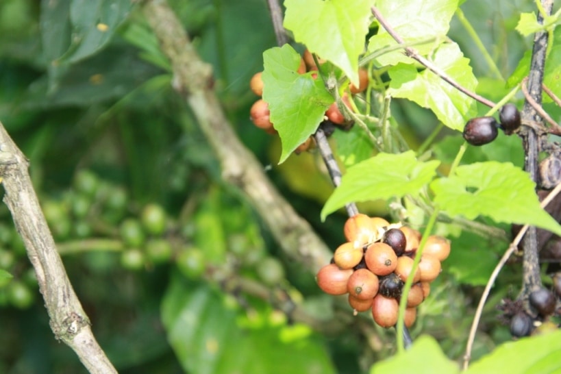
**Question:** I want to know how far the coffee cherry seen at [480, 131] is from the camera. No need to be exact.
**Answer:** The camera is 15 inches from the coffee cherry seen at [480, 131].

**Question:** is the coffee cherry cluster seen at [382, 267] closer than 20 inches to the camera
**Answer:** yes

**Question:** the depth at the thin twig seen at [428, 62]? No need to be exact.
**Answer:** Approximately 15 inches.

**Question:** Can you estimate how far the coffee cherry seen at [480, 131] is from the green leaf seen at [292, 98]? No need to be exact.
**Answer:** ~3 inches

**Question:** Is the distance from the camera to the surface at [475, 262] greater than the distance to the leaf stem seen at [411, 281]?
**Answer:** yes

